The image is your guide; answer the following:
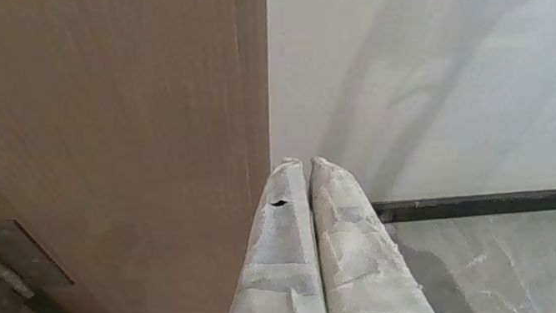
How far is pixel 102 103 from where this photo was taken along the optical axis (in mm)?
315

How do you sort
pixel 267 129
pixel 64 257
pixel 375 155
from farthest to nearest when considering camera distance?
pixel 375 155
pixel 64 257
pixel 267 129

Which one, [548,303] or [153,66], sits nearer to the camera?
[153,66]

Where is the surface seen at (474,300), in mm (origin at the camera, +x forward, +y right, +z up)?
(759, 276, -204)

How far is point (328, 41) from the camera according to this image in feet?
1.695

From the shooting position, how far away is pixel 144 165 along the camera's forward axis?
370 millimetres

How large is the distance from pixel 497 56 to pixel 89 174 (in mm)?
406

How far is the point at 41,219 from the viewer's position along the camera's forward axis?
16.62 inches

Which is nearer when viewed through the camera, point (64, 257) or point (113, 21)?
point (113, 21)

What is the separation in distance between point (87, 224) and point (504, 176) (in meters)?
0.577

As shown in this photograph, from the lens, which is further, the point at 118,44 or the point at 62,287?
the point at 62,287

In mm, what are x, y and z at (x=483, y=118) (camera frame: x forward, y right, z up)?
(643, 237, 42)

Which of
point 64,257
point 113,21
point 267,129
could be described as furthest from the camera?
point 64,257

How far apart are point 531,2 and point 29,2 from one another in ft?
1.386

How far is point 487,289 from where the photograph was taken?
30.26 inches

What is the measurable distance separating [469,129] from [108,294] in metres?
0.456

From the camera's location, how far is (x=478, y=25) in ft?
1.694

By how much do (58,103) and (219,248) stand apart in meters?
0.223

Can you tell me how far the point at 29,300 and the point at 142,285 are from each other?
12.9 cm

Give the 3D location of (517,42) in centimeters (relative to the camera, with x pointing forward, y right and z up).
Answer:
(54.1, 22.9, 10.8)

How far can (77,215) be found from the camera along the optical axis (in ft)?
1.380

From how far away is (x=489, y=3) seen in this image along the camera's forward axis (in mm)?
496

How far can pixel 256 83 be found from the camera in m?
0.324
